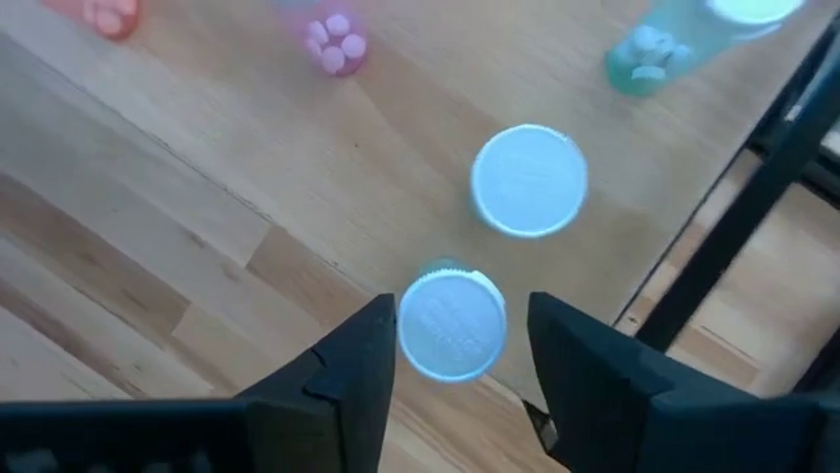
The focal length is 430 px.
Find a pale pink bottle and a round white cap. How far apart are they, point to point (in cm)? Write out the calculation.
Pale pink bottle: at (324, 26), depth ~ 16.0 cm
Round white cap: at (450, 313), depth ~ 10.0 cm
Gap across the image ~ 10.7 cm
Depth gap = 16.0 - 10.0 = 6.0 cm
Straight-line distance = sqrt(gap across the image**2 + depth gap**2) = sqrt(10.7**2 + 6.0**2) = 12.3 cm
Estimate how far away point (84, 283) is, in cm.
32.0
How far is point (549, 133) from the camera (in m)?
0.10
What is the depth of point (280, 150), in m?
0.16
